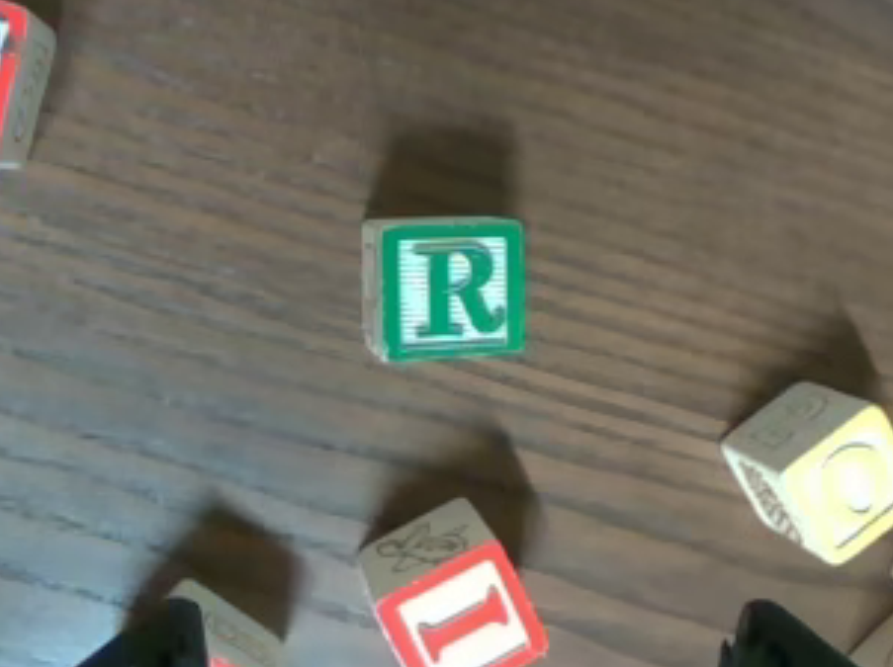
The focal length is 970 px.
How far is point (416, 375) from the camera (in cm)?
23.0
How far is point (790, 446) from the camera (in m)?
0.23
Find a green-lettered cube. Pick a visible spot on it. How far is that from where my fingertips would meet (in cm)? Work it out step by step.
Where the fingertips would meet: at (451, 655), depth ≈ 9.5 cm
Green-lettered cube: at (443, 265), depth ≈ 19.6 cm
Ahead = object depth - fingertip depth = 19.6 - 9.5 = 10.1 cm
Right of the fingertips ≈ -0.3 cm
Down from the fingertips ≈ -4.4 cm
Straight-line distance = √(ahead² + right² + down²) = √(10.1² + (-0.3)² + (-4.4)²) = 11.0 cm
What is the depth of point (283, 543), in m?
0.23
